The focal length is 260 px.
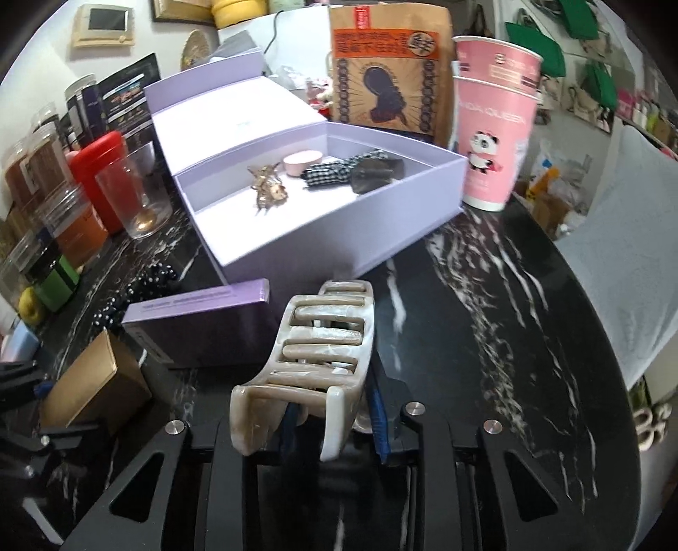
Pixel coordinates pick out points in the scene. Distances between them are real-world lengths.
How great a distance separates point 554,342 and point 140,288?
1.041ft

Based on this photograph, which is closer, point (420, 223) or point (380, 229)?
point (380, 229)

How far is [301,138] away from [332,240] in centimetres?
24.8

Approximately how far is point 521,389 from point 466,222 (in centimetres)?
16.5

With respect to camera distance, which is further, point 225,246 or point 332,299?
point 225,246

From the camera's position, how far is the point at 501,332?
142 millimetres

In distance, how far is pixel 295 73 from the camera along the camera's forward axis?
1.360 feet

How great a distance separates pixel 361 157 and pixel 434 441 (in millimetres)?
288

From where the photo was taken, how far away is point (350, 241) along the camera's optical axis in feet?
0.53

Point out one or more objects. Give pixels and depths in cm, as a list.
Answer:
- gold clip [266, 188]: 25.6 cm

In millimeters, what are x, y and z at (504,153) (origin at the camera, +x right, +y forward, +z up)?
(157, 179, 125)

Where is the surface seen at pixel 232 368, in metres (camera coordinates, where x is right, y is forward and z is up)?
(-0.061, 0.145, -0.048)

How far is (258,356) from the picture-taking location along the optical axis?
0.14 m

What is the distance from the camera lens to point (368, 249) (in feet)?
0.58

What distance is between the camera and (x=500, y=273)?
175mm

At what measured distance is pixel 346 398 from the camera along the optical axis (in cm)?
6.8

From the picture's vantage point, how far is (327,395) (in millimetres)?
67
